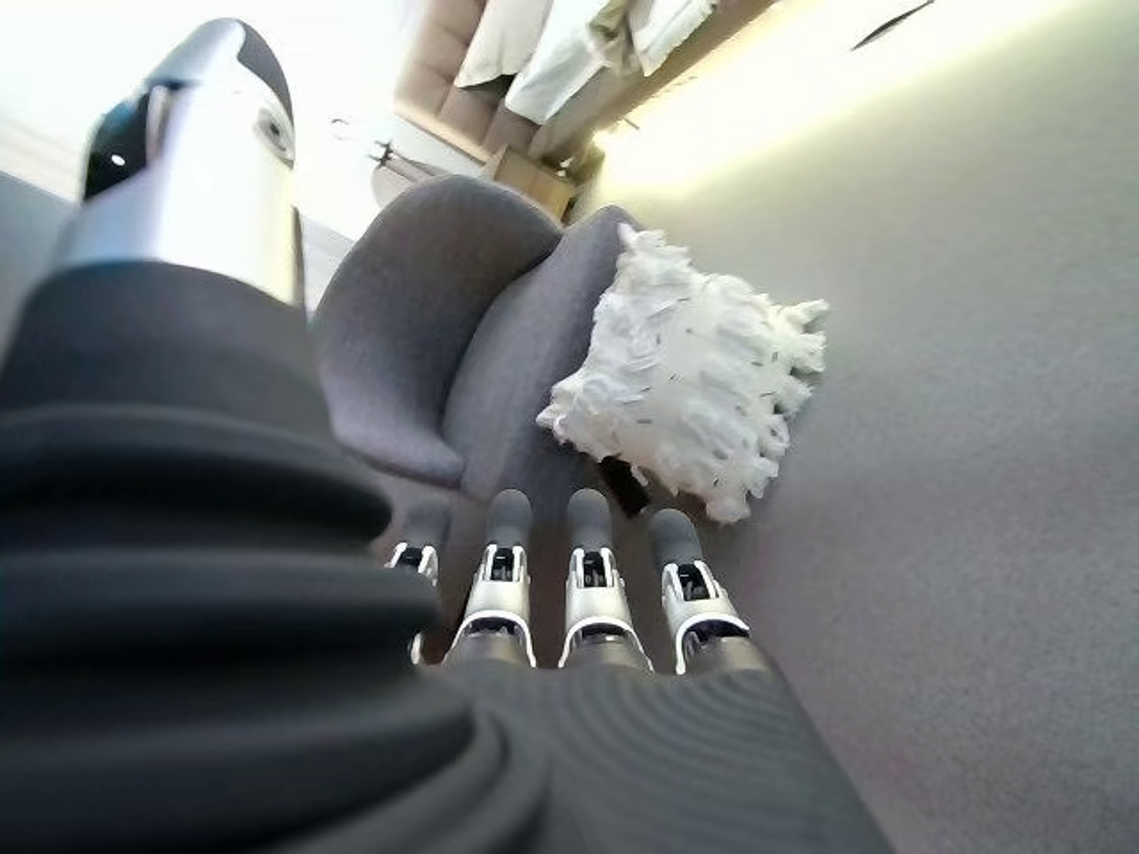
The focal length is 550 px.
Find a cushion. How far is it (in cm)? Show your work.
Position in the image: (686, 390)
Edge pixels: (593, 335), (786, 418)
Apparent span = √((786 - 593)² + (418 - 335)²) = 210 px
Actual span ≈ 35.1 cm
Depth = focal length × actual span / apparent span = 550 × 35.1 / 210 = 91.9 cm
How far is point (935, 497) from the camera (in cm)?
71.4
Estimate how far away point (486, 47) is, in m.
2.337
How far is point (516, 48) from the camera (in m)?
2.250
